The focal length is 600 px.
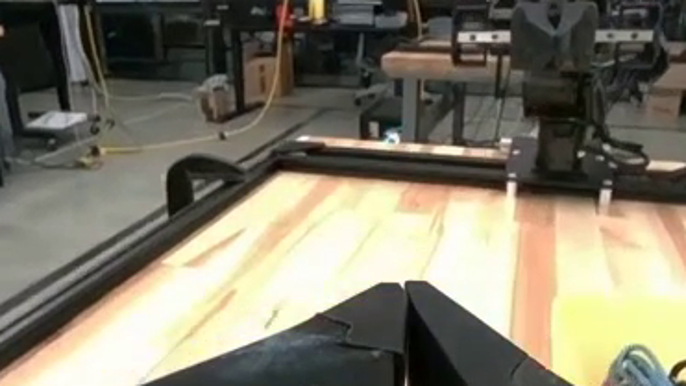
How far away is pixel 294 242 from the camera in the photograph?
60.0 cm

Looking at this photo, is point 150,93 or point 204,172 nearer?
point 204,172

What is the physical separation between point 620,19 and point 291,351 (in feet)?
1.89

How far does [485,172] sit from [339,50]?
4780 millimetres

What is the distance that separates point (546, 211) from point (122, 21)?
5603 millimetres

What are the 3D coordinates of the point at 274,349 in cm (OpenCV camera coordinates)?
(-0.8, 1.8, 6.9)

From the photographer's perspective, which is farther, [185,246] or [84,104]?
[84,104]

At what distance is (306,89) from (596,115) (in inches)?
198.40

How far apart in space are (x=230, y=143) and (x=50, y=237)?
1595mm

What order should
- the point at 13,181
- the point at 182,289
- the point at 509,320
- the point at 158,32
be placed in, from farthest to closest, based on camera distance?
1. the point at 158,32
2. the point at 13,181
3. the point at 182,289
4. the point at 509,320

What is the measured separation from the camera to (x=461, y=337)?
3.12 inches

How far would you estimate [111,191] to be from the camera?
332.8 cm

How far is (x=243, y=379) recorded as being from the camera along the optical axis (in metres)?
0.06

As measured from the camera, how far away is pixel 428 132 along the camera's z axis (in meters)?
2.60

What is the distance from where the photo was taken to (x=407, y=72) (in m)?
2.08

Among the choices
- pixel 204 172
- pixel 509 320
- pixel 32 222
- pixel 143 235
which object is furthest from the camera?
pixel 32 222

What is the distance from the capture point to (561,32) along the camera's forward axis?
50.6cm

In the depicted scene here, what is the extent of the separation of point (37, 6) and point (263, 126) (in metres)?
1.78

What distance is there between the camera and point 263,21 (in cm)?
492.8

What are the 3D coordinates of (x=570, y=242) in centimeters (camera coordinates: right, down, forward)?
(22.6, 5.0, 59.3)

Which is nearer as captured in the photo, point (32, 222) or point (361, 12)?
point (32, 222)

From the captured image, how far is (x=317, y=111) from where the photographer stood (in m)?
4.97

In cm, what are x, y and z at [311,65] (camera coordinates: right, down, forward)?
(-28.7, -115.6, 547.1)
